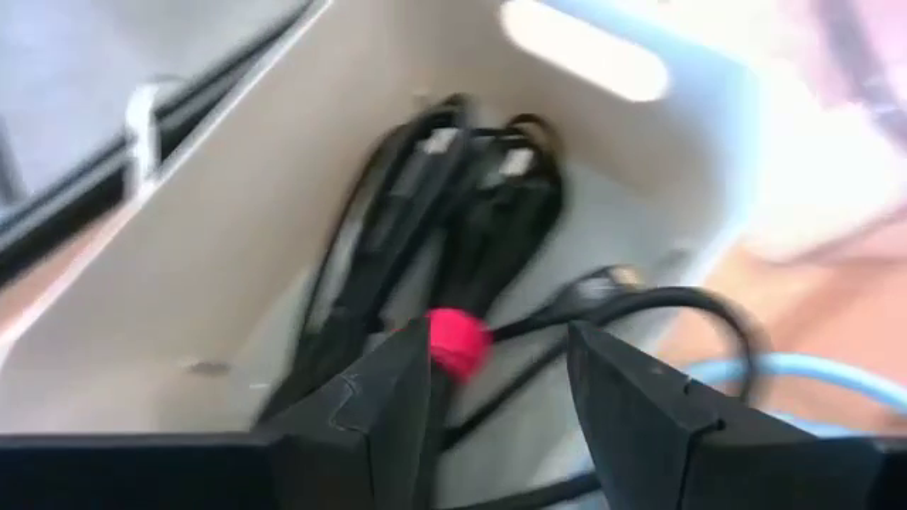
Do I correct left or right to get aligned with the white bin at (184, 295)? Left.
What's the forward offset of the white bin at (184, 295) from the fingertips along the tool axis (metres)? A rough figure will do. 0.05 meters.
